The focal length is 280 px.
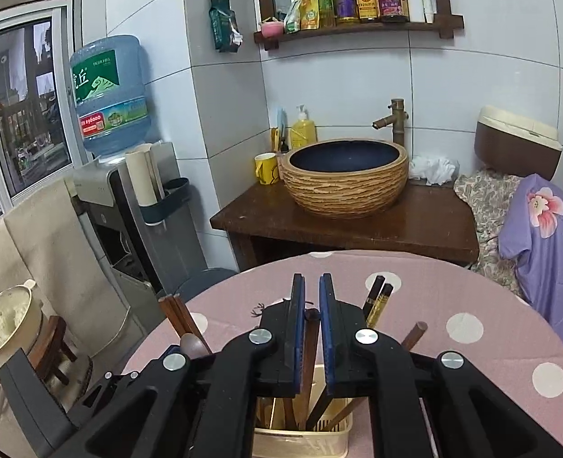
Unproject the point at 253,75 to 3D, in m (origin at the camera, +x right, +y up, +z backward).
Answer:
(-0.122, 0.596, -0.970)

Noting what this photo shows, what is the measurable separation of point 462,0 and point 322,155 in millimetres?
778

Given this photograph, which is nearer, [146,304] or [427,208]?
[427,208]

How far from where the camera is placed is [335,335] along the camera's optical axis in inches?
3.25

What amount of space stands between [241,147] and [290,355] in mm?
985

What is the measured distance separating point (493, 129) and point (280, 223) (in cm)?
68.0

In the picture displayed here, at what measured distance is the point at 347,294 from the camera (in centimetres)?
51.1

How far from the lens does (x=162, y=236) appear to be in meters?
0.92

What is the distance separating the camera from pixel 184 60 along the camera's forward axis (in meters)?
0.70

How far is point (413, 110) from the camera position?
84.0 cm

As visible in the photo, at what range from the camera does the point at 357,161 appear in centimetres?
91.0

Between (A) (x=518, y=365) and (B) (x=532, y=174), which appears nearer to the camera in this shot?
(A) (x=518, y=365)

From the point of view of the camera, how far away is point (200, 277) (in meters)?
1.04

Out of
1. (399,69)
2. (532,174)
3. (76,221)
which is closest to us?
(532,174)

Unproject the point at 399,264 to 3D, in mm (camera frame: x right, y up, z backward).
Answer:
(249, -79, -552)

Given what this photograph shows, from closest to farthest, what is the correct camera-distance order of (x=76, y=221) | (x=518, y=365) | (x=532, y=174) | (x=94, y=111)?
(x=518, y=365)
(x=532, y=174)
(x=94, y=111)
(x=76, y=221)

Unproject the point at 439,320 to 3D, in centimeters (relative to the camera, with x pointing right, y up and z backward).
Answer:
(26.6, -16.3, -40.4)

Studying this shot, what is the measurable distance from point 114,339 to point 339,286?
111.7cm

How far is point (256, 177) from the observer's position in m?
1.09

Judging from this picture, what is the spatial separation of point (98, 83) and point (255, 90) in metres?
0.60

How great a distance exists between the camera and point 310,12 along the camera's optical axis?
2.403ft

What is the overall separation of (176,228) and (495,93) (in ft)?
4.08
